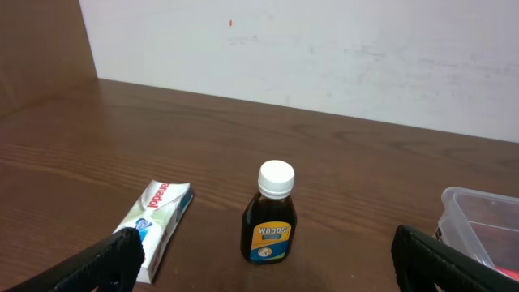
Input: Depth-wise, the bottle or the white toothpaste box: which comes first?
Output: bottle
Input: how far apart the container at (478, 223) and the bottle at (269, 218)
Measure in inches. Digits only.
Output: 8.0
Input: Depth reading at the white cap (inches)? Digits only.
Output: 8.7
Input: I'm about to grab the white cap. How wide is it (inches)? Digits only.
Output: 1.1
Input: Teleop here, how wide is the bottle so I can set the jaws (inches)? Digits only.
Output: 1.8
